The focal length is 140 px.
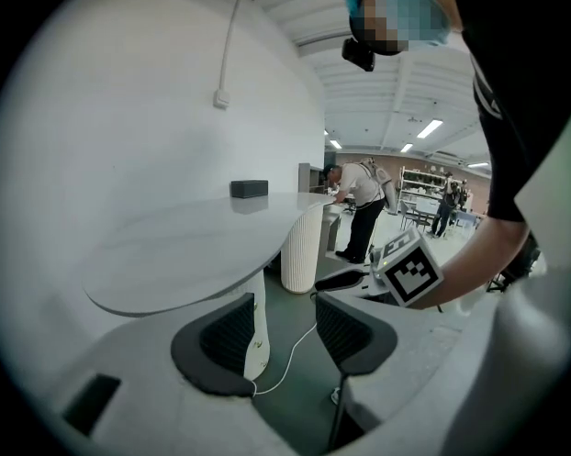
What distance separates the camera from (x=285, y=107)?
1169 millimetres

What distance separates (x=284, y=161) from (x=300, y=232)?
823mm

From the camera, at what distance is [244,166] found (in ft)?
3.168

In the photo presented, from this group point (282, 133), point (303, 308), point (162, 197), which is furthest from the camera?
point (282, 133)

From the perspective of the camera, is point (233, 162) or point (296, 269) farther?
point (296, 269)

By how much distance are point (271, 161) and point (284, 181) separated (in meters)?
0.289

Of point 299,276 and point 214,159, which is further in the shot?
point 299,276

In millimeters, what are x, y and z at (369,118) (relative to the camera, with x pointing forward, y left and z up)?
(2615, -2116, 2769)

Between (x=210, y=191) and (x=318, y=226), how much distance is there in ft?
2.630

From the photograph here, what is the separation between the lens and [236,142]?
849mm

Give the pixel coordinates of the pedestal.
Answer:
(257, 324)

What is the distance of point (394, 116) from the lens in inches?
86.15

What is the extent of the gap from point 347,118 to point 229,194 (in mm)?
3818

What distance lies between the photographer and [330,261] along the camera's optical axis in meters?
1.706

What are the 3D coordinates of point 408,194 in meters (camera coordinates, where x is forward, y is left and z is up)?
(3.887, -4.409, 1.174)

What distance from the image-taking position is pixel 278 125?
3.812 ft

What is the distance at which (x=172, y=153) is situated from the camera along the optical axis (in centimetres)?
54.7

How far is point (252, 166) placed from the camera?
1.031 metres
